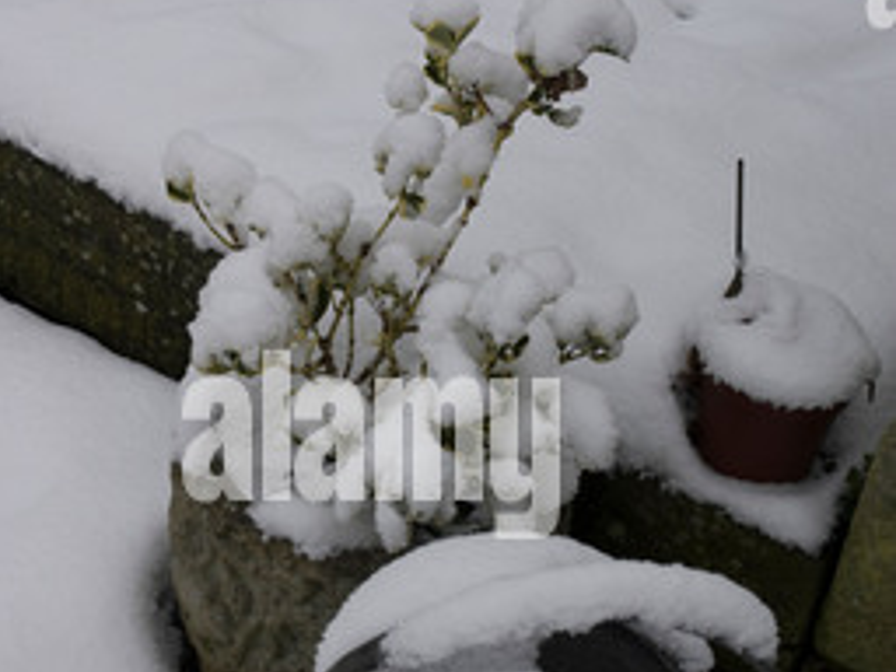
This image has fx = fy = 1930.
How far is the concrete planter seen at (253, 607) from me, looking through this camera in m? 1.45 metres
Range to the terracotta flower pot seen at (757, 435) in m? 1.45 metres
